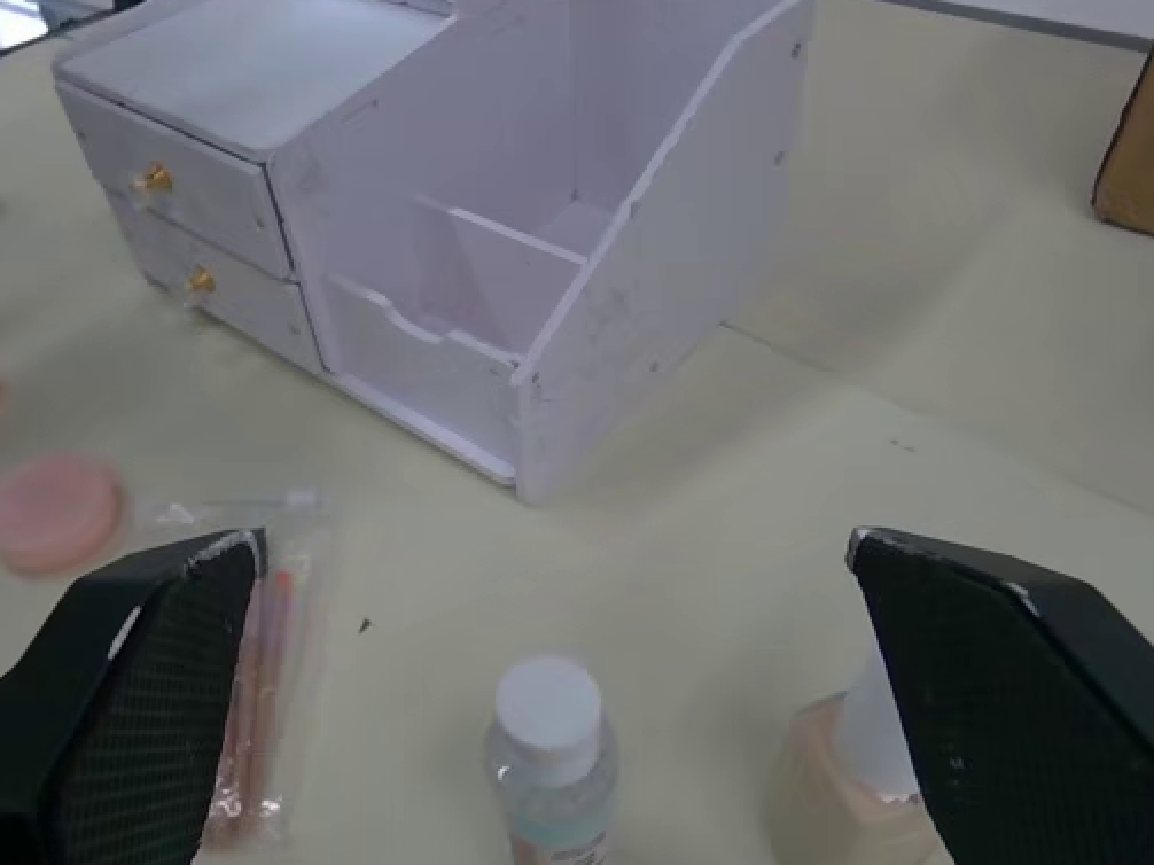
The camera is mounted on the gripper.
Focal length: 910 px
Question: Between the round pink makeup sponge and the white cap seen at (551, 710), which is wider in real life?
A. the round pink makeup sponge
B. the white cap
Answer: A. the round pink makeup sponge

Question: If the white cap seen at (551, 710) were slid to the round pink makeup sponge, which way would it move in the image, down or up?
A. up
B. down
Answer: A. up

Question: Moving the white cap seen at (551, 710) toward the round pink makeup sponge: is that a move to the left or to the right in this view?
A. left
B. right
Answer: A. left

